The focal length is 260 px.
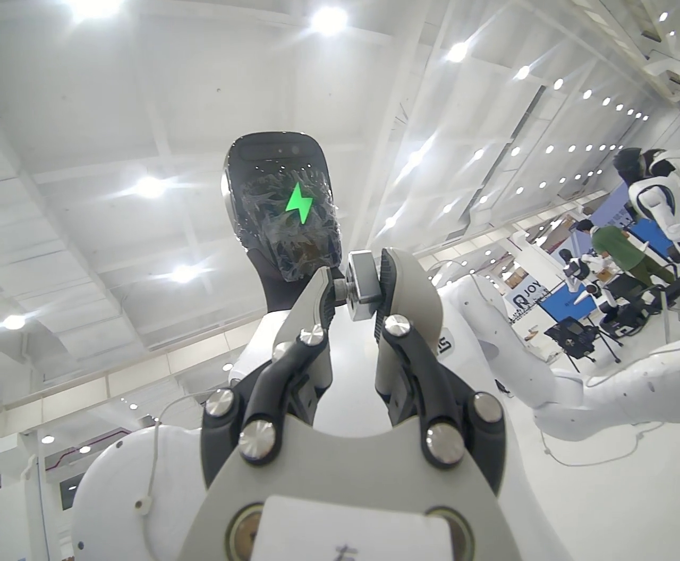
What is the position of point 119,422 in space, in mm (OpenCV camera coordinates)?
(-4576, 3036, 4535)

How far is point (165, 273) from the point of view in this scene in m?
4.032

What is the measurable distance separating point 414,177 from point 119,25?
4623 millimetres

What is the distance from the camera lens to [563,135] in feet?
19.016

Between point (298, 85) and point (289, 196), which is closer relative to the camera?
point (289, 196)

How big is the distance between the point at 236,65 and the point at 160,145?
133.9 cm

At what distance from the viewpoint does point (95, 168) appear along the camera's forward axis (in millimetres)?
2819

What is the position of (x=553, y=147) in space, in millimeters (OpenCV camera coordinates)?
(4845, -2872, 5955)

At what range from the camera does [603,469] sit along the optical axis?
1.571 meters

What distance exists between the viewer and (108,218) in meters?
3.210

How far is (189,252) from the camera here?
397.2cm

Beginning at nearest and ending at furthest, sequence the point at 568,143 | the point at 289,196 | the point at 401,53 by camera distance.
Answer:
the point at 289,196 → the point at 401,53 → the point at 568,143

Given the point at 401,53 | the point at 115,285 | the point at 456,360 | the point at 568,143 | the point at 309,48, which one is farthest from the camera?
the point at 568,143

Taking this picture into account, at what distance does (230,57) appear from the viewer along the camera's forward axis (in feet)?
9.067

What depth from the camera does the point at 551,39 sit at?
4030mm

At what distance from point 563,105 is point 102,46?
24.885 ft

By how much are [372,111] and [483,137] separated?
8.429 feet

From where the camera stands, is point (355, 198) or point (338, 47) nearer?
point (338, 47)

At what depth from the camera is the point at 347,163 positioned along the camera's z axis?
167.25 inches

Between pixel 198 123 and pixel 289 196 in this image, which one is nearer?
pixel 289 196

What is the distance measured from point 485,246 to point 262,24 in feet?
20.795

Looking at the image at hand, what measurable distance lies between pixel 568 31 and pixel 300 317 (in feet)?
21.901

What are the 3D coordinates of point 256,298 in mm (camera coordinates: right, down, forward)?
(-1920, 625, 5217)
